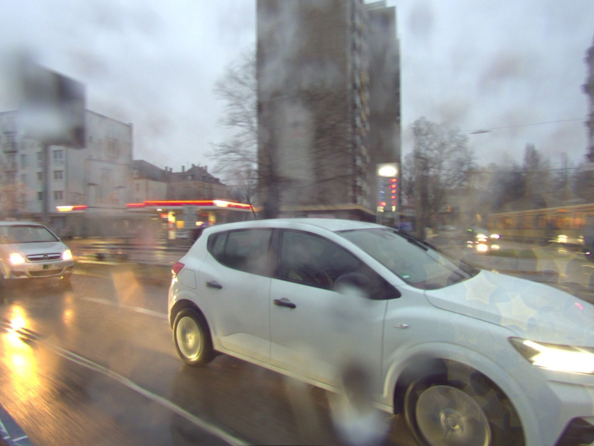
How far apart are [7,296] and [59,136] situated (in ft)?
16.8

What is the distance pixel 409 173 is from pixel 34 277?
47.4 feet

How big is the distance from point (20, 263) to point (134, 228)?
3947mm

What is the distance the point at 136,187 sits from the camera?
42.0ft

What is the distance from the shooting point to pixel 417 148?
3374 cm

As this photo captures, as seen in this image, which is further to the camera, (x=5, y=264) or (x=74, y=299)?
(x=74, y=299)

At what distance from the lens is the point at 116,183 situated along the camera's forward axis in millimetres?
12611

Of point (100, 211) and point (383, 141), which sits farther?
point (383, 141)

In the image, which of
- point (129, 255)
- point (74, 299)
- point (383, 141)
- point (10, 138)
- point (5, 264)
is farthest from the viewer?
point (10, 138)

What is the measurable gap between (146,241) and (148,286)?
153cm

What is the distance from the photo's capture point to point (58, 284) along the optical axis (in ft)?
37.9

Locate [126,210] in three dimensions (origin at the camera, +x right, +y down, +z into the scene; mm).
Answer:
(-6025, -415, 12889)

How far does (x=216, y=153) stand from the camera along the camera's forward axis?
96.2ft

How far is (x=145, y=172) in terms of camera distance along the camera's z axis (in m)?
12.9

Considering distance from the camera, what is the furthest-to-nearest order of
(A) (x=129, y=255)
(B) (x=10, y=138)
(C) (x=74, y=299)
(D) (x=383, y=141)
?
(B) (x=10, y=138) → (D) (x=383, y=141) → (A) (x=129, y=255) → (C) (x=74, y=299)

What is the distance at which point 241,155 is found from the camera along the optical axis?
2888 cm

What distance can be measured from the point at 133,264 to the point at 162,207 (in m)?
2.14

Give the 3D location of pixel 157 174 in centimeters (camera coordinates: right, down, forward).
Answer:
(-497, -166, 1298)

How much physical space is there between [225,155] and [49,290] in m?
15.5

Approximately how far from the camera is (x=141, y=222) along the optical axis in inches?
506

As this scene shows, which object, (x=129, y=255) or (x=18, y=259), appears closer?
(x=18, y=259)

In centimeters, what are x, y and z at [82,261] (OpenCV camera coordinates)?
(-808, 141, 1366)

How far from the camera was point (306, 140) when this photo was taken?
811 cm
